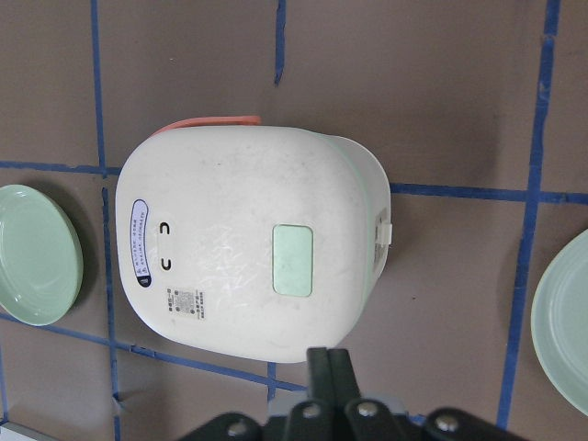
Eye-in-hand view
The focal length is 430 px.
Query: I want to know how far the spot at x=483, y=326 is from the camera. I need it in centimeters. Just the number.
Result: 40.9
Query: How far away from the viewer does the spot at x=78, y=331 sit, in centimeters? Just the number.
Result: 61.3
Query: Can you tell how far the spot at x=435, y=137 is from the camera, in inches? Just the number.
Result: 15.7
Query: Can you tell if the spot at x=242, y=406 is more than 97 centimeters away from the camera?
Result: no
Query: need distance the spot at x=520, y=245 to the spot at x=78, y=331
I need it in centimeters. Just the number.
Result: 57.9
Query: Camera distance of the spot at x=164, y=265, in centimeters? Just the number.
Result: 29.8
